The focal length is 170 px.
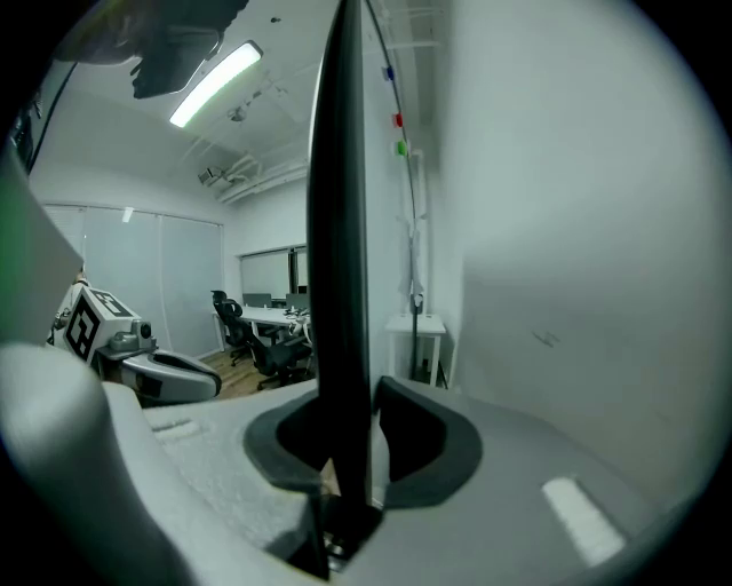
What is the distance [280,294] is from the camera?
2883 millimetres

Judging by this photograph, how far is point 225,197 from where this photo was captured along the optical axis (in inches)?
107.53

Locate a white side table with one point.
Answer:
(423, 331)

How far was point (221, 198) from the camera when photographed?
2.735 meters
